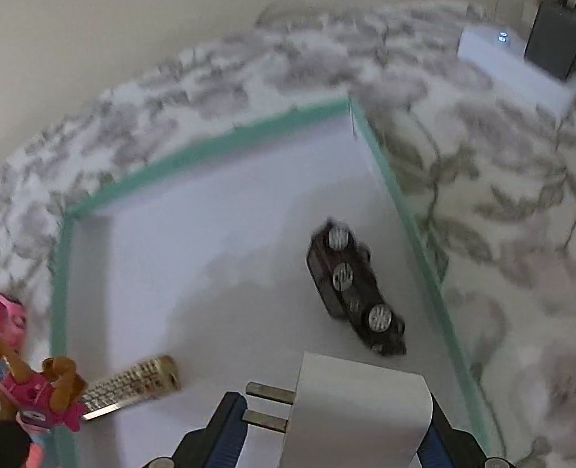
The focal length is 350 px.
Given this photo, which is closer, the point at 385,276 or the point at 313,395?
the point at 313,395

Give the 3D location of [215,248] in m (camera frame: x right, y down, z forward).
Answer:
(-0.046, 0.008, 0.218)

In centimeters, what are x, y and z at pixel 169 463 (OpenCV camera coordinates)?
(-3.2, 5.6, 7.0)

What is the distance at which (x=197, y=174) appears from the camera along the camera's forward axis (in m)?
0.248

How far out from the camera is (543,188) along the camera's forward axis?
192 millimetres

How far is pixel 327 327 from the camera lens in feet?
0.581

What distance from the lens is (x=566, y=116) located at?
0.726ft

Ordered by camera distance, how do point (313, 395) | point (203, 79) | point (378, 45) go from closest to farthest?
point (313, 395) < point (378, 45) < point (203, 79)

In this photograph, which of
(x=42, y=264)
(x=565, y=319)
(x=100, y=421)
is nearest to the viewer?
(x=565, y=319)

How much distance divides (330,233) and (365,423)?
9.6 centimetres

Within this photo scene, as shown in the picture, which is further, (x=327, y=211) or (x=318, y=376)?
(x=327, y=211)

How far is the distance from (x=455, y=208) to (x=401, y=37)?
0.218 m

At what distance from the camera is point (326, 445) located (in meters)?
0.094

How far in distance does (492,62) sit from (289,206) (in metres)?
0.231

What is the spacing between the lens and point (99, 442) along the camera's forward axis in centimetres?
17.3

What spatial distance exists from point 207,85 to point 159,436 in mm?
304

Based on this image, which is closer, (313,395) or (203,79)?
(313,395)

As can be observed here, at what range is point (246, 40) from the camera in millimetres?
352

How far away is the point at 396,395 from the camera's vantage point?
9.2 centimetres

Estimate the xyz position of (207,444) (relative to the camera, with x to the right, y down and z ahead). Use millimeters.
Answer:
(-24, 56, 80)

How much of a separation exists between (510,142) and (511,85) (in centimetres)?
8.1

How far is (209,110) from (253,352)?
0.217m

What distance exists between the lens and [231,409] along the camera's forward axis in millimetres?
100
